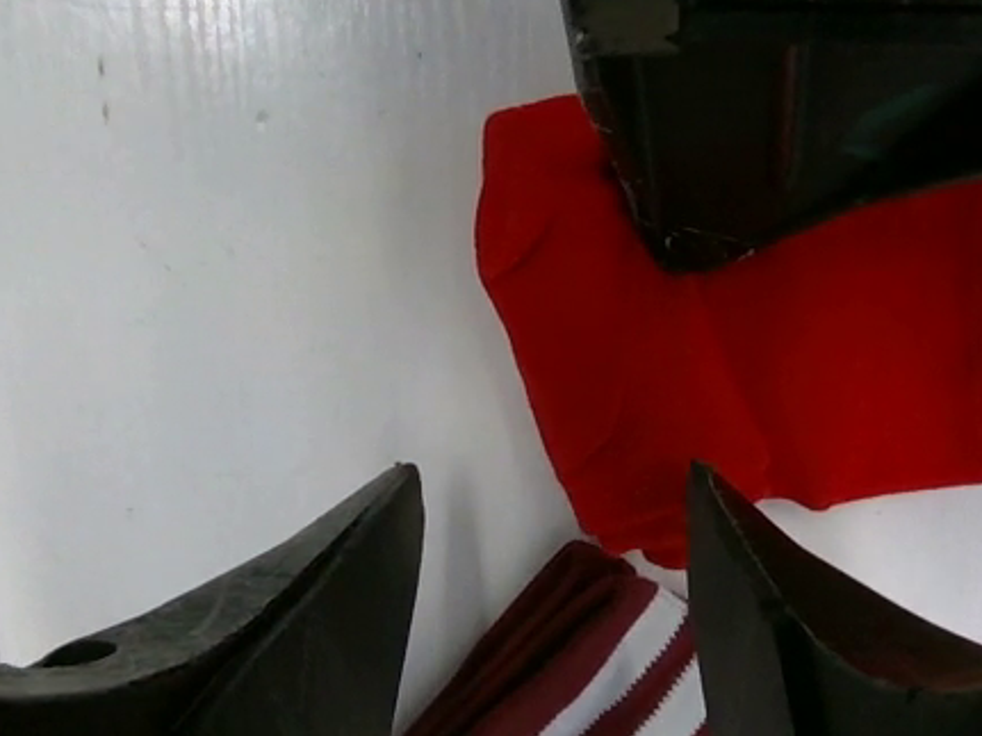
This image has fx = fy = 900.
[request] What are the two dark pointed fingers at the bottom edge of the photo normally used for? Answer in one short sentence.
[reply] They are used to grip and pick up objects.
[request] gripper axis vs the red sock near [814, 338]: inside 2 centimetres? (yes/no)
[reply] No
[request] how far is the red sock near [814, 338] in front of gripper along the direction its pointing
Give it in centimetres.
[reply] About 3.9 centimetres
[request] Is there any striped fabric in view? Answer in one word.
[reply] Yes
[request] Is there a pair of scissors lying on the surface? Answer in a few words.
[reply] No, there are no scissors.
